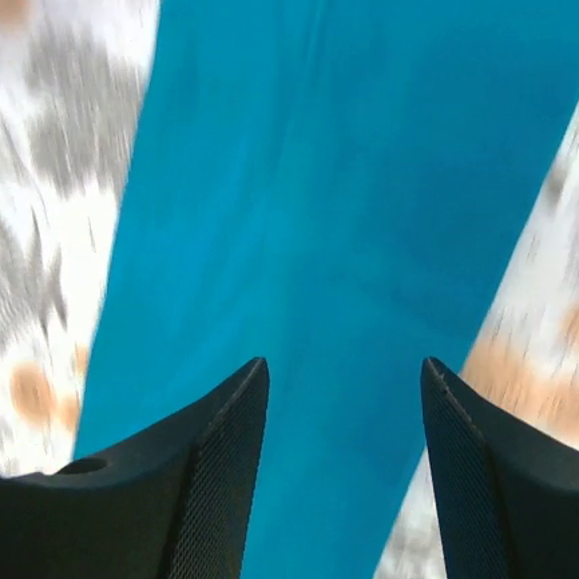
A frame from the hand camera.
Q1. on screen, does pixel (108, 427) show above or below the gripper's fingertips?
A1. Below.

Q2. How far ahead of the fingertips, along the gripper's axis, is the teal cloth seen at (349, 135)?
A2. 0.122 meters.

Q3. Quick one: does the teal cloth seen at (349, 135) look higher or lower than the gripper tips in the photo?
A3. Higher.

